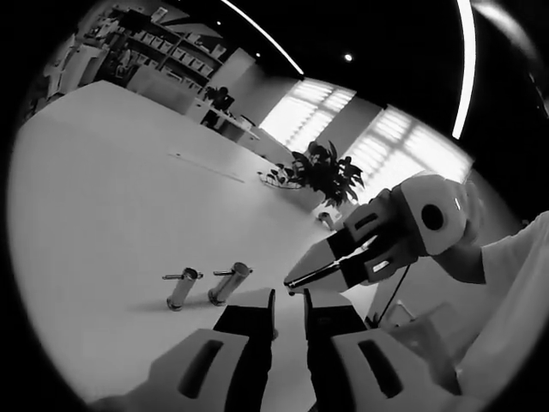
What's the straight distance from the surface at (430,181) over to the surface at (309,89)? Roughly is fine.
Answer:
~436 cm
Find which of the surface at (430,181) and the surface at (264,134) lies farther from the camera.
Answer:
The surface at (264,134) is more distant.
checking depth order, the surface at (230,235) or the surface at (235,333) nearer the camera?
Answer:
The surface at (235,333), I think.
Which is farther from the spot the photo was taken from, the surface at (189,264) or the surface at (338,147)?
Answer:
The surface at (338,147), by depth.
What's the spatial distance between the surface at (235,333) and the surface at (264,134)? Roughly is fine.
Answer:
I'd say 418 cm.
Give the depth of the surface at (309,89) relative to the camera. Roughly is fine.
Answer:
Somewhere near 348 cm.
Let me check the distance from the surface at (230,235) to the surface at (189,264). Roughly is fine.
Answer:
roughly 13 cm
